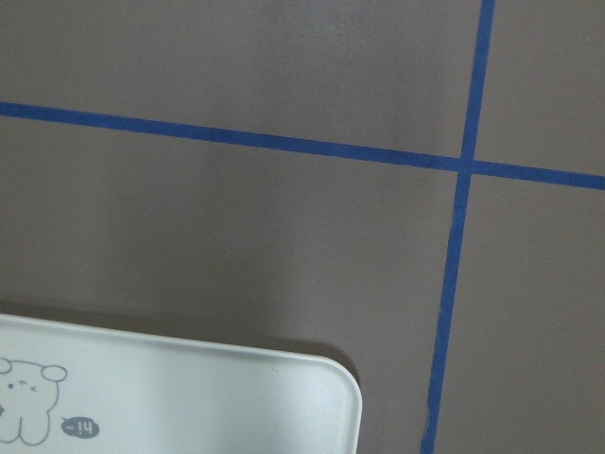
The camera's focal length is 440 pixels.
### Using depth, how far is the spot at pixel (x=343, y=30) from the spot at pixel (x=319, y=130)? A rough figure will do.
Roughly 0.07 meters.

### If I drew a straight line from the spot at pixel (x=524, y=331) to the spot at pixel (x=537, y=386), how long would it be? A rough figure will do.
Approximately 0.04 meters.

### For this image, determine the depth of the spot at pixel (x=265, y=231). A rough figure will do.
0.32 meters, roughly.

